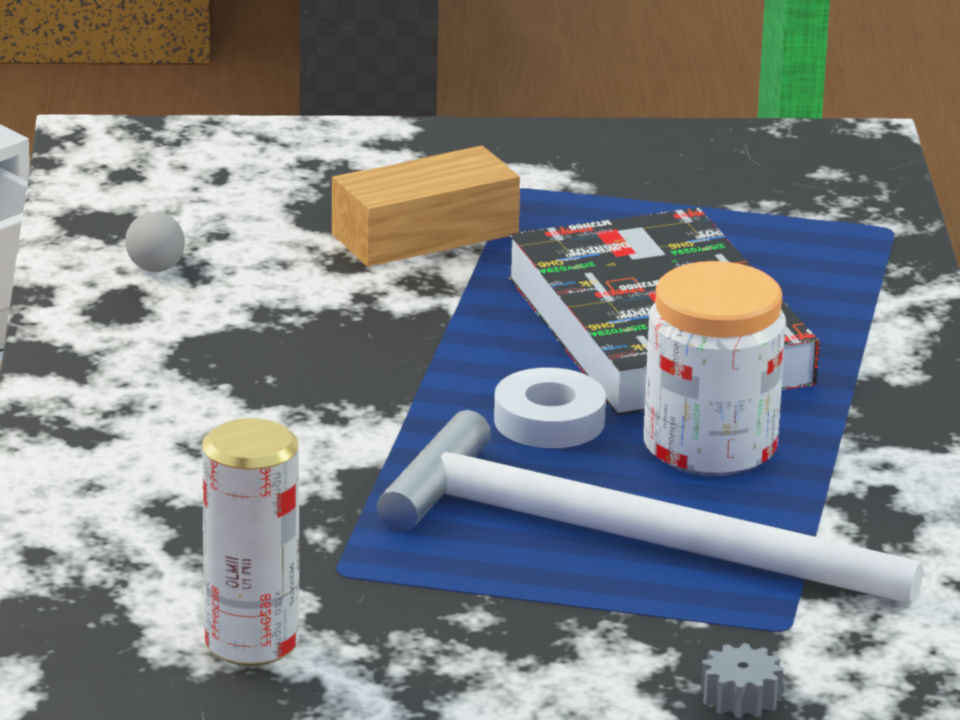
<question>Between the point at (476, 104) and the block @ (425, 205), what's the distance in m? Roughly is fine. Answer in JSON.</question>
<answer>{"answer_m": 2.1}</answer>
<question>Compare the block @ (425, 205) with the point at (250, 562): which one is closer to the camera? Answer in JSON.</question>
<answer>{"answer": "point at (250, 562)"}</answer>
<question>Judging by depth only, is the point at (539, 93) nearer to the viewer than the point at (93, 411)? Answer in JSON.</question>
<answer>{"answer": false}</answer>
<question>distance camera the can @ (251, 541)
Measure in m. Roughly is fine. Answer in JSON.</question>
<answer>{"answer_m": 2.2}</answer>
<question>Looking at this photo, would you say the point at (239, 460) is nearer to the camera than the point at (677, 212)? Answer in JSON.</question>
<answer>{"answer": true}</answer>
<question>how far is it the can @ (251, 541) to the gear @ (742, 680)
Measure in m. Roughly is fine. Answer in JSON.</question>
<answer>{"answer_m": 0.3}</answer>
